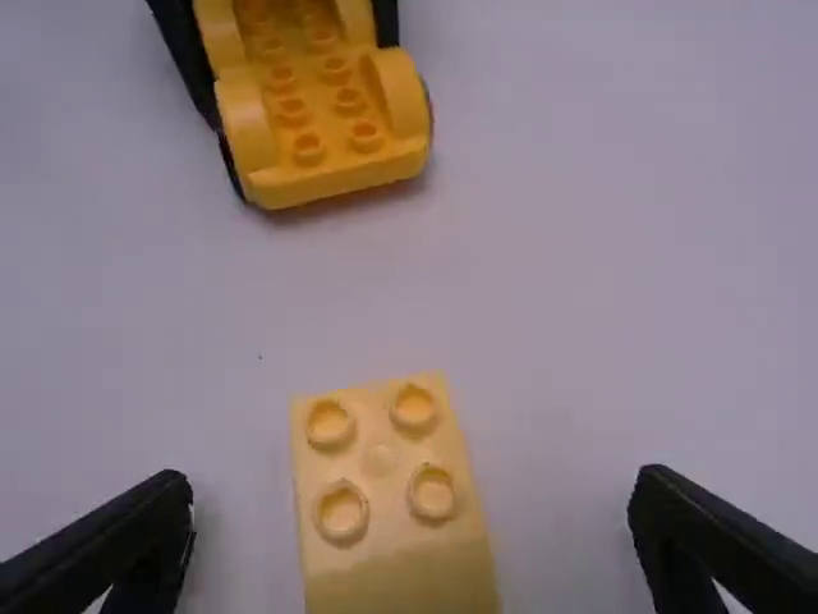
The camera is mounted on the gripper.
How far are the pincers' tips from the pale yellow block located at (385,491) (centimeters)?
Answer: 0.7 centimeters
